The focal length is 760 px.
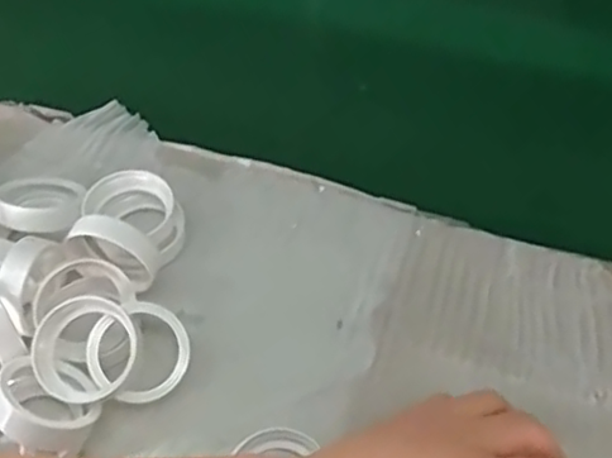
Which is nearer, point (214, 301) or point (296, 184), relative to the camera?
point (214, 301)

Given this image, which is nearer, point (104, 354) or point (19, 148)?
point (104, 354)

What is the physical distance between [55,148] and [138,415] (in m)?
0.205

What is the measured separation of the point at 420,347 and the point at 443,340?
14 millimetres

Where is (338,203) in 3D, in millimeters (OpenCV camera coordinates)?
(21, -17, 487)

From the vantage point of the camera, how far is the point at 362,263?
451mm

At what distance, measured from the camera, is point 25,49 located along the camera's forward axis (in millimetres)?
1324

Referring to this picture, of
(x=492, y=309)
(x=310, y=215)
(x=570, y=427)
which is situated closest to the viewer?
(x=570, y=427)

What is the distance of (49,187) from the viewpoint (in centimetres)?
47.5

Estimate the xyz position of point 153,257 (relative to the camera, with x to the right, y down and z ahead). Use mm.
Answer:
(-89, 17, 442)

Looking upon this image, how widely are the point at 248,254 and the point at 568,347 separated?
7.57 inches

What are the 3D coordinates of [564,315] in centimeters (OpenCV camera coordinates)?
(14.8, 4.9, 43.0)

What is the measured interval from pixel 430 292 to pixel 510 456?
0.406ft

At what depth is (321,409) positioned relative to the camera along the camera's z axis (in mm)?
398

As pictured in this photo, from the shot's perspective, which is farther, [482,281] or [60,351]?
[482,281]

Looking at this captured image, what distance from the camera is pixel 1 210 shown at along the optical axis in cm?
43.8

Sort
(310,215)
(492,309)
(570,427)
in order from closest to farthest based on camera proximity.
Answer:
(570,427)
(492,309)
(310,215)

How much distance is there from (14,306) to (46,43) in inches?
39.35

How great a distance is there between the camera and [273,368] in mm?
412

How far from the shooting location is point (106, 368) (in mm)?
407

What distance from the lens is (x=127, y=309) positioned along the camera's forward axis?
1.316 feet

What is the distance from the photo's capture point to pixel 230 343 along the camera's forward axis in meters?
0.425
